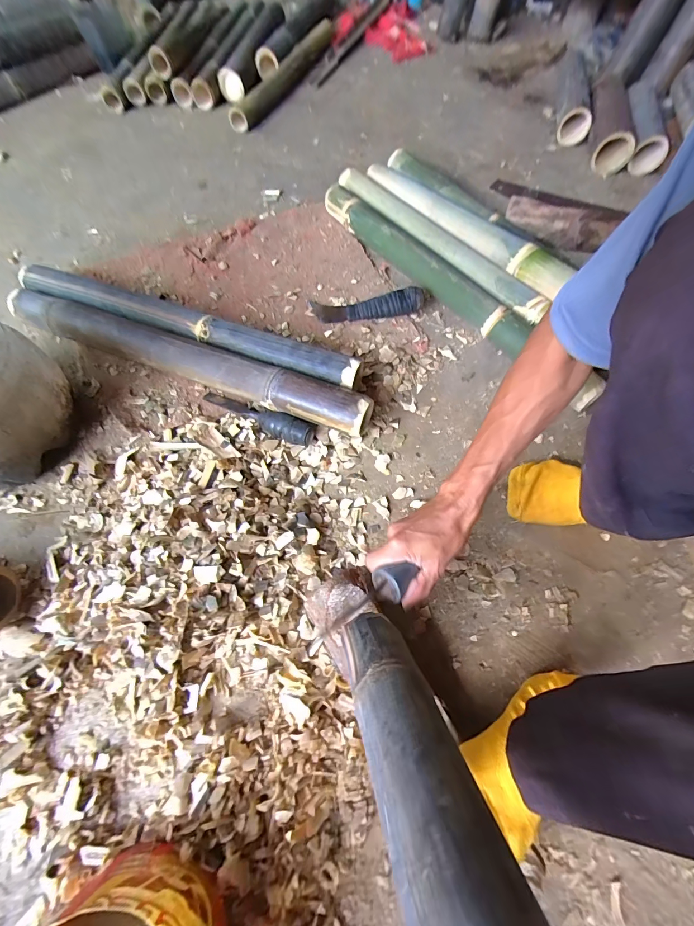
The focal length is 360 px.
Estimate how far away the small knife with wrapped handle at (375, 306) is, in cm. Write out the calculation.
Endpoints: (314, 316), (427, 298)
Physical span ≈ 21.0 cm
Span in the image = sqrt((427 - 314)^2 + (316 - 298)^2) = 114 px
Distance = focal length * physical span / span in the image = 360 * 21.0 / 114 = 66.3 cm
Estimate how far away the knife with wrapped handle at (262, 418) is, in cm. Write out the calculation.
Endpoints: (203, 399), (315, 439)
Physical span ≈ 18.3 cm
Span in the image = sqrt((315 - 203)^2 + (439 - 399)^2) = 119 px
Distance = focal length * physical span / span in the image = 360 * 18.3 / 119 = 55.4 cm
